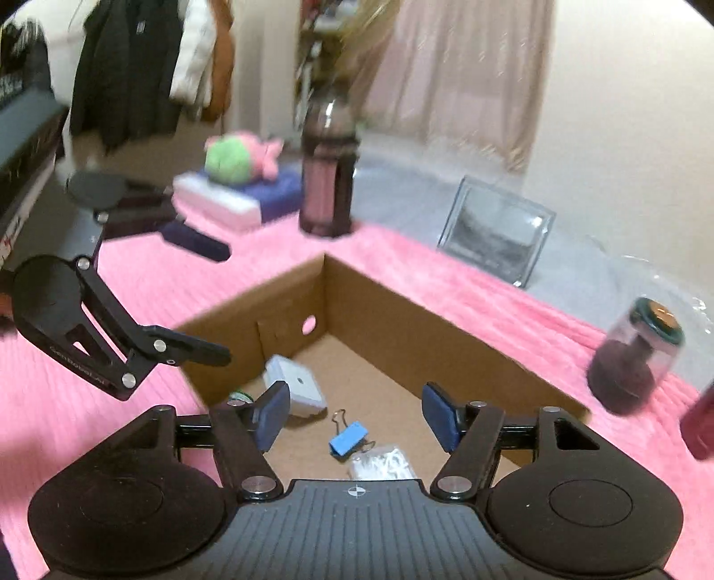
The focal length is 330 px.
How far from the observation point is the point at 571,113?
793 millimetres

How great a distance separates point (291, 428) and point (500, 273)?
1.708ft

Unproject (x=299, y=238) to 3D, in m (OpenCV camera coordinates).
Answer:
(-0.119, -0.149, 0.696)

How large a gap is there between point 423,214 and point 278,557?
2.978 ft

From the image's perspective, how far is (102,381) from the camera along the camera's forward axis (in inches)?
4.56

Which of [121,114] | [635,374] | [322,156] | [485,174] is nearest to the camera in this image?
[635,374]

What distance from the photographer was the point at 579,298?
624 millimetres

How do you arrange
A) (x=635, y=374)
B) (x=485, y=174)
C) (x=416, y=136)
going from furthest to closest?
(x=416, y=136)
(x=485, y=174)
(x=635, y=374)

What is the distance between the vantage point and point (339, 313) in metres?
0.428

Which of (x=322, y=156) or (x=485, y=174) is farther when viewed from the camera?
(x=485, y=174)

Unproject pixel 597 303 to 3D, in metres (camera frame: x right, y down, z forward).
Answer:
(0.554, -0.011, 0.620)

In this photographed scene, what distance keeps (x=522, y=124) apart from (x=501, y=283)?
1.436 m

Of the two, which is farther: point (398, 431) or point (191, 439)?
point (398, 431)

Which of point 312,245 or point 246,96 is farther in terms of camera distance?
point 246,96

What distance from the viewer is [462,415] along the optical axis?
10.0cm

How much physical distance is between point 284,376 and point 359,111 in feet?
7.399

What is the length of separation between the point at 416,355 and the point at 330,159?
17.38 inches

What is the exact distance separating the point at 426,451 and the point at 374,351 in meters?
0.138

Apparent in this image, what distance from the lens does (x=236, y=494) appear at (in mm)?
53

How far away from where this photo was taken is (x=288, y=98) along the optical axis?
68.08 inches

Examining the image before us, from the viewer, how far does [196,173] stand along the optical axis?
845 mm

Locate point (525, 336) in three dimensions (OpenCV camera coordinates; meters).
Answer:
(0.274, 0.046, 0.491)

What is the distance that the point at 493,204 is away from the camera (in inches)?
25.31
